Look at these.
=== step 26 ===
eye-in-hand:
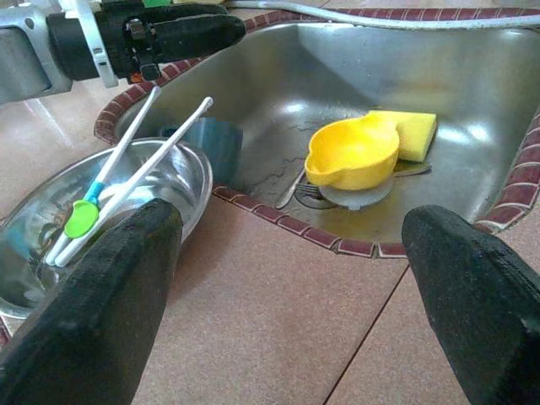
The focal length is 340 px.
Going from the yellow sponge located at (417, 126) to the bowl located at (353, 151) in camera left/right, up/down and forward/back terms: 9.1 centimetres to the left, 3.6 centimetres down and 2.3 centimetres back.
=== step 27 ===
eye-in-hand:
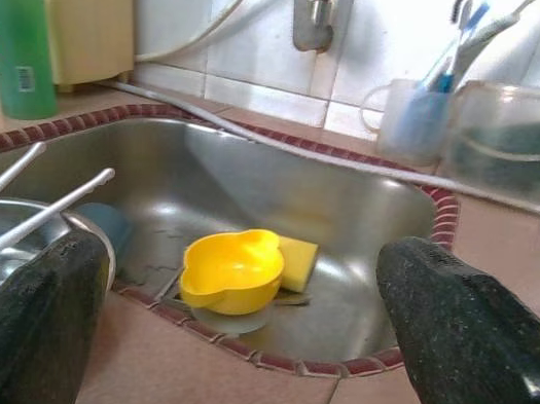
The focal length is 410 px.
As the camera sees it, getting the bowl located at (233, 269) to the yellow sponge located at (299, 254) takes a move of 8.5 centimetres to the right, 1.5 centimetres up and 4.1 centimetres forward.
